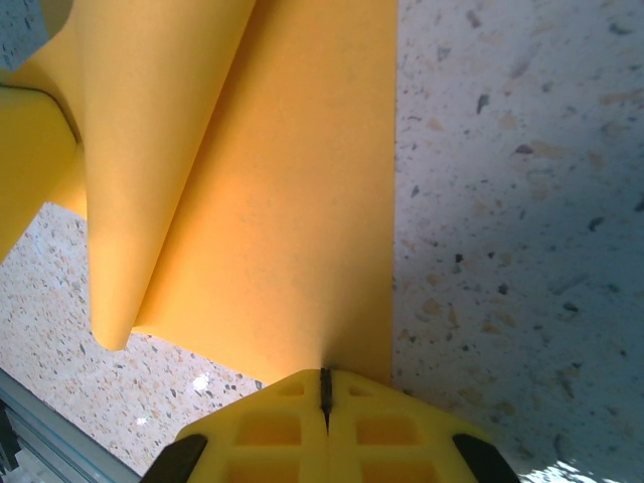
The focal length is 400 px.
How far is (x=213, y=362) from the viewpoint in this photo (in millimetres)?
118

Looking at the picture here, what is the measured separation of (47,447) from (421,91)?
1.065 feet

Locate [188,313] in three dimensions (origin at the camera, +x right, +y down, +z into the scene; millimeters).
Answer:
(-39, 20, 115)

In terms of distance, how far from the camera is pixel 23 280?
18.2 cm

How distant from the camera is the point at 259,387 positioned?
0.361 ft

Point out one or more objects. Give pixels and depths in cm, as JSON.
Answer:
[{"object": "sheet", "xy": [292, 201], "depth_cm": 8.1}]

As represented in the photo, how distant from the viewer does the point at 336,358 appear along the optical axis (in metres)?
0.090

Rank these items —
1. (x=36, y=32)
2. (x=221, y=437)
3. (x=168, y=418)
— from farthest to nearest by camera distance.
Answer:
(x=168, y=418) → (x=36, y=32) → (x=221, y=437)

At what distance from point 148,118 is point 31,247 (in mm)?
130

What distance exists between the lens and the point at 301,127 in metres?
0.074

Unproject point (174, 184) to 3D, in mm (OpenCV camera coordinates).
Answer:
(-33, -14, 87)

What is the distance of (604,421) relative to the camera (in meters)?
0.063

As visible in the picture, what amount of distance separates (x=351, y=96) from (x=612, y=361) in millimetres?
59

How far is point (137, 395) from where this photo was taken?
0.511 ft

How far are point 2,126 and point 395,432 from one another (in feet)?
0.302

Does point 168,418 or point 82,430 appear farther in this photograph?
point 82,430

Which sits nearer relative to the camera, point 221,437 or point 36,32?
point 221,437

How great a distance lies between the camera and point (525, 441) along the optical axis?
7.1 cm
